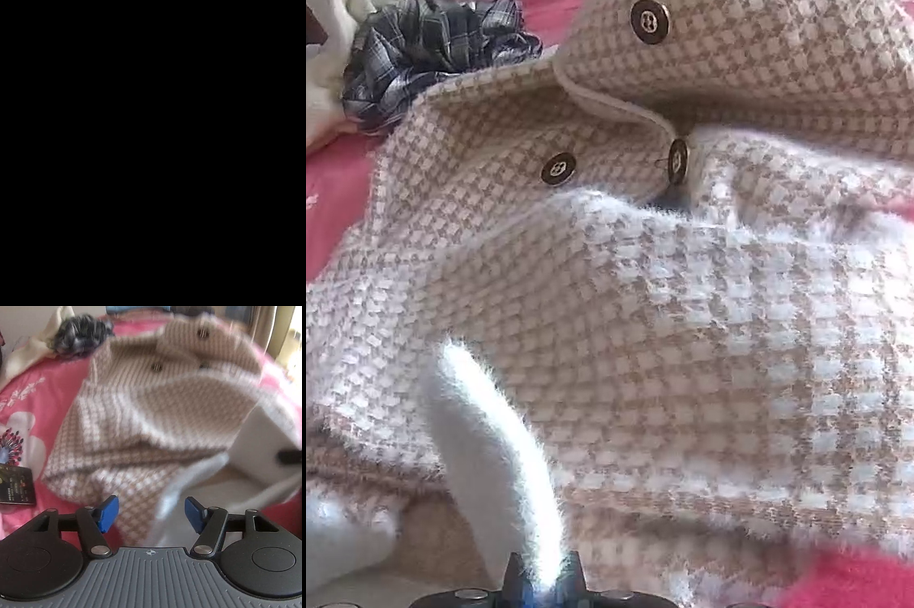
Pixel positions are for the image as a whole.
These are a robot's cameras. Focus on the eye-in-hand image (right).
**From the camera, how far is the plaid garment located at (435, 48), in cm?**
Maybe 55.6 cm.

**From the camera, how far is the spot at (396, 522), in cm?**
Maybe 26.5 cm.

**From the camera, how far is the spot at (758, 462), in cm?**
Maybe 19.5 cm.

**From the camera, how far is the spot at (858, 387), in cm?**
Maybe 18.2 cm.

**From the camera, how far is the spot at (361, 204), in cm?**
Maybe 51.8 cm.

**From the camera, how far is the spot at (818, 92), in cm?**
Maybe 30.1 cm.

